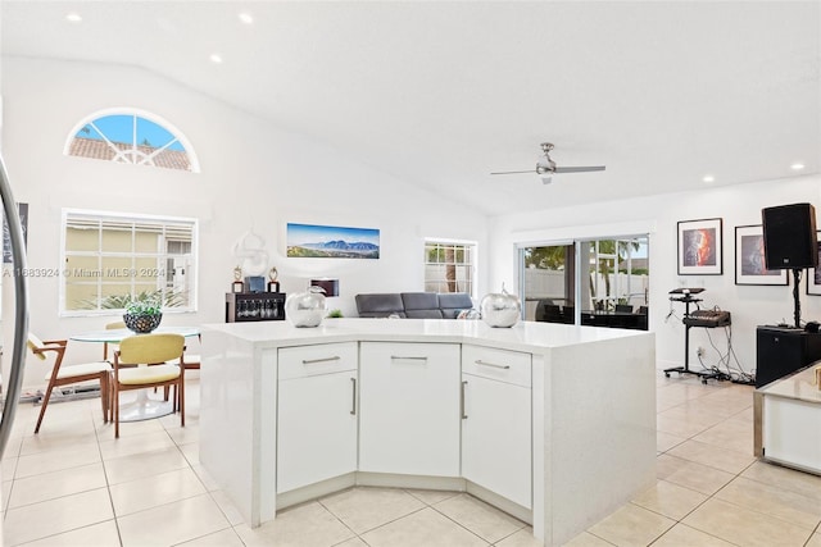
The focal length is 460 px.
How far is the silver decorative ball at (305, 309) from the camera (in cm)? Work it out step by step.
Endpoints: (310, 286), (310, 327)
Real span ≈ 22.7 cm
Span in the image = 327 − 286 = 41 px
Distance from the camera = focal length × real span / span in the image = 460 × 22.7 / 41 = 254.7 cm
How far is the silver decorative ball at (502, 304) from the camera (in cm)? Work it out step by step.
Endpoints: (502, 286), (502, 328)
Real span ≈ 23.0 cm
Span in the image = 328 − 286 = 42 px
Distance from the camera = focal length × real span / span in the image = 460 × 23.0 / 42 = 251.9 cm
